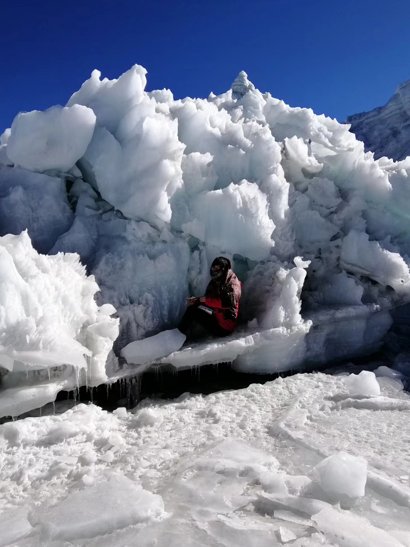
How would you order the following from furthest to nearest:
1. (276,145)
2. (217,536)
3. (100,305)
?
(276,145)
(100,305)
(217,536)

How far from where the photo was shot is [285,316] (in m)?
4.45

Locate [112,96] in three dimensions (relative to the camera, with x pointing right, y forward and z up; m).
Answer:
(-1.15, 4.69, 2.21)

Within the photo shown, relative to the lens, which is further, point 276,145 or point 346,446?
point 276,145

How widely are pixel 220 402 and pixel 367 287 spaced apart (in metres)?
3.31

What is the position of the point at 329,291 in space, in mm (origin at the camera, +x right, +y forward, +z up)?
(1814, 5500, -254)

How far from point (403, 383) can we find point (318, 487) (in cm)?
245

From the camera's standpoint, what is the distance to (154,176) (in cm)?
433

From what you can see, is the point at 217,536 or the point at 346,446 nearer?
the point at 217,536

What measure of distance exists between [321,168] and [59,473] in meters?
5.41

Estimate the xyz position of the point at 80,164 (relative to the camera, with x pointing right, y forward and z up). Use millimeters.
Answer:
(-1593, 4823, 1398)

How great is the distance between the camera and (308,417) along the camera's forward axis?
3295mm

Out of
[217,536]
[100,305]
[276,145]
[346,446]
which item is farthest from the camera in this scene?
[276,145]

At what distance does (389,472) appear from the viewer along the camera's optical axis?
7.88 feet

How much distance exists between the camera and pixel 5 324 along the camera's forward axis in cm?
294

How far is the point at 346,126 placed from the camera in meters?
6.78

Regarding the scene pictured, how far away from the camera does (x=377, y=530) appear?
1876mm

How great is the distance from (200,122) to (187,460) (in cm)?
423

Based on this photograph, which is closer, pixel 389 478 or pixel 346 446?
pixel 389 478

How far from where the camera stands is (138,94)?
466 cm

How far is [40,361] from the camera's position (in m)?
2.95

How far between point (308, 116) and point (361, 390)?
481 cm

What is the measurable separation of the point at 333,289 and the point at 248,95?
14.9 ft
